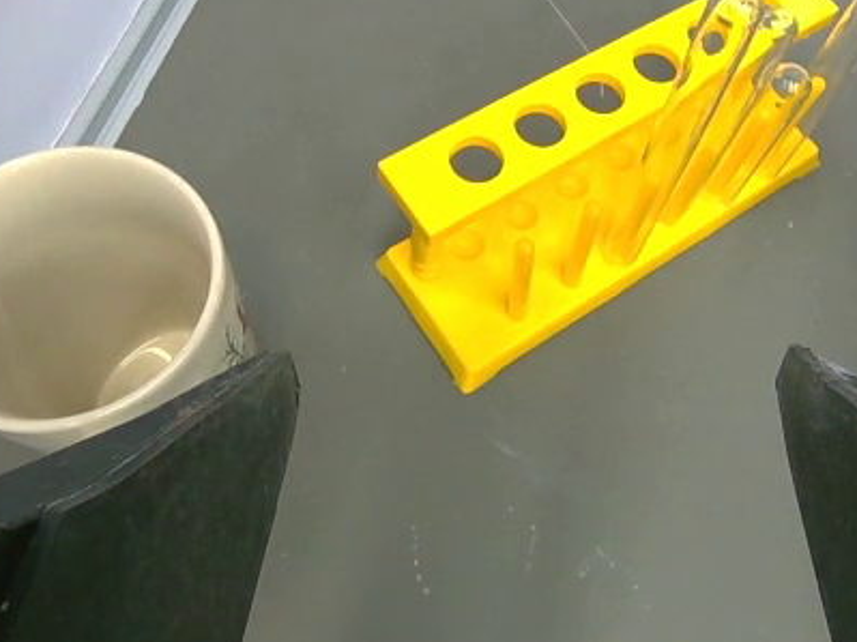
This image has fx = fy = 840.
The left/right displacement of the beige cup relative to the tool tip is 0.173m to the left.
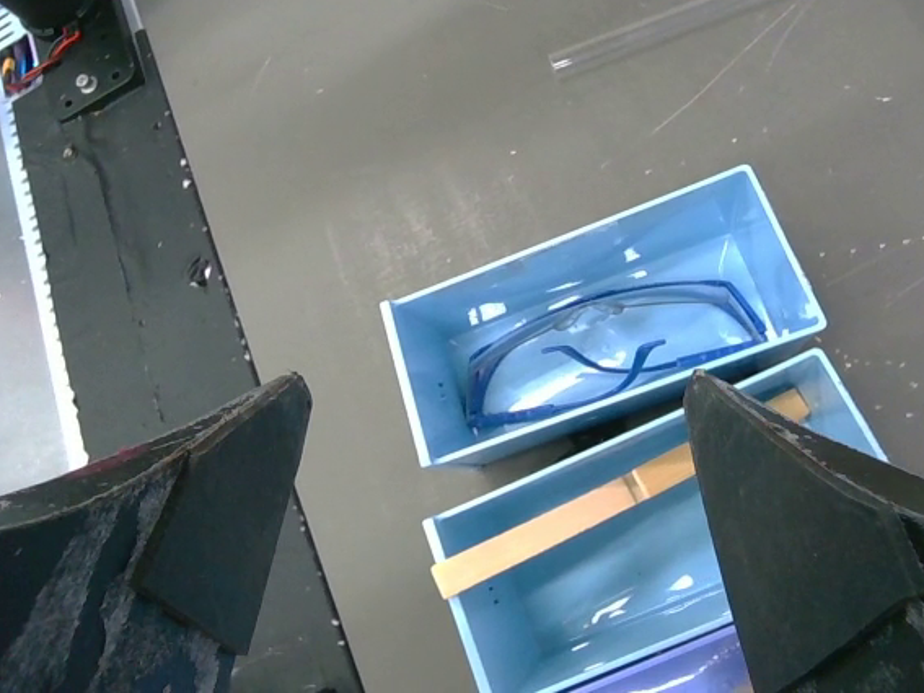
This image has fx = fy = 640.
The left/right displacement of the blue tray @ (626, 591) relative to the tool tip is 0.057m to the right.
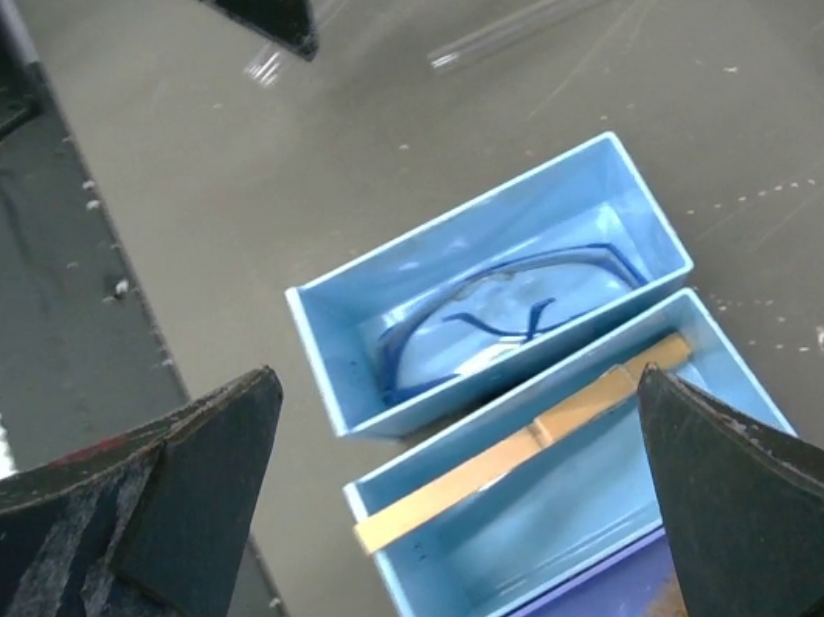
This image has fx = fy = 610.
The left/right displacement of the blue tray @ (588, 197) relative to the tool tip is 0.065m to the right.
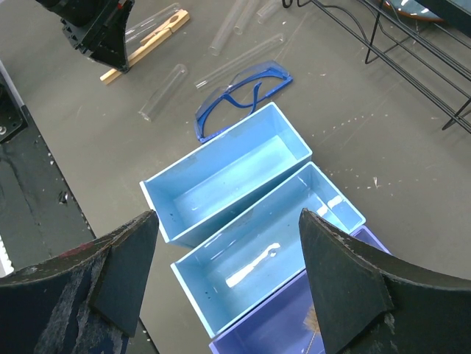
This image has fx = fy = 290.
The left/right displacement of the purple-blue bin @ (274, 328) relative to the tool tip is 0.044m to the right.
